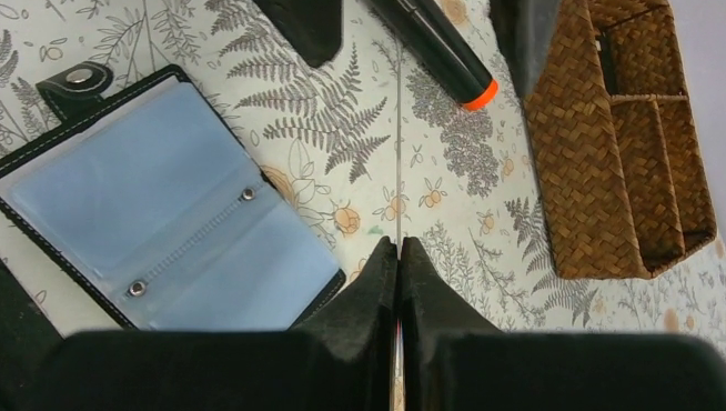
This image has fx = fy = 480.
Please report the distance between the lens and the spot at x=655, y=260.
around 41.0 cm
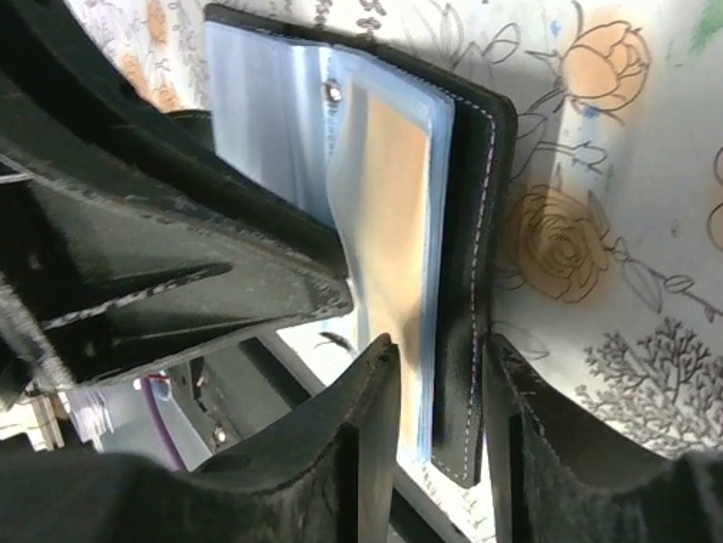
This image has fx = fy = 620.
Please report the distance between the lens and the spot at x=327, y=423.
around 9.1 cm
